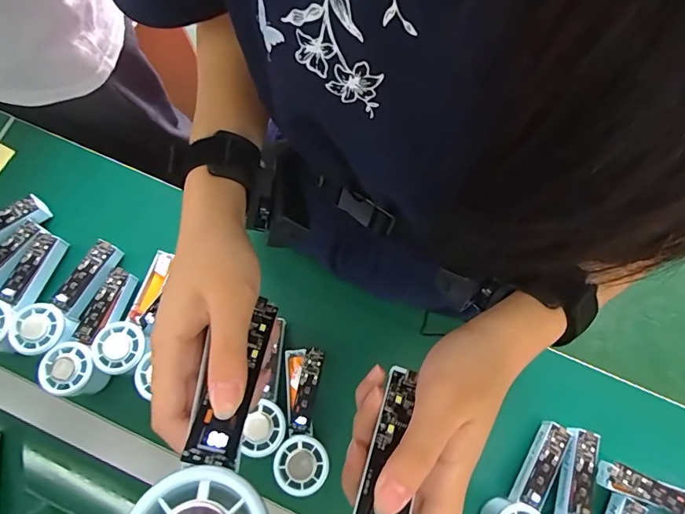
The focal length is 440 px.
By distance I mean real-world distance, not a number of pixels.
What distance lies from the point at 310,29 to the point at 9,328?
494mm

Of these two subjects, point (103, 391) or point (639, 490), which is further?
point (103, 391)

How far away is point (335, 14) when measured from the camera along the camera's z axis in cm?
17.7

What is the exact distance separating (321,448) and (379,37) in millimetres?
408

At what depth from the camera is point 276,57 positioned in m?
0.21

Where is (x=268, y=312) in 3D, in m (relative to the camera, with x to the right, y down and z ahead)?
(-0.042, 0.032, 0.250)

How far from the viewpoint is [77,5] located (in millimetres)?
546

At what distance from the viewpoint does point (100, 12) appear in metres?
0.59

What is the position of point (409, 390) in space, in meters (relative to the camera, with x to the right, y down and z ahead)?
(0.036, 0.071, 0.235)

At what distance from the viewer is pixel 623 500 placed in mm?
476

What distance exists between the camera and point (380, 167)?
24.9cm

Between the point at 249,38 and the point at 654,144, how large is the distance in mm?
188

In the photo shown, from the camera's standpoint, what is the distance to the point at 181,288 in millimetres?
232

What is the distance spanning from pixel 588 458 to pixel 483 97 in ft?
1.52

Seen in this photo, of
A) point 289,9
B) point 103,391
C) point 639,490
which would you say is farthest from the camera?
point 103,391

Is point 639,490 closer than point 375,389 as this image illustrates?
No

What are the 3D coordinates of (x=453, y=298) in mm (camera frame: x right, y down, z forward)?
(74, 28, 293)

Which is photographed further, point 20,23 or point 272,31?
point 20,23

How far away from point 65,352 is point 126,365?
0.232 ft

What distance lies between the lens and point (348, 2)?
0.564 ft

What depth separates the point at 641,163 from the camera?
145 mm

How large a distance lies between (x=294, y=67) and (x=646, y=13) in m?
0.14

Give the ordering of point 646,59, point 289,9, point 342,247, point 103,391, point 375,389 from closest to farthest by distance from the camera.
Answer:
point 646,59, point 289,9, point 375,389, point 342,247, point 103,391
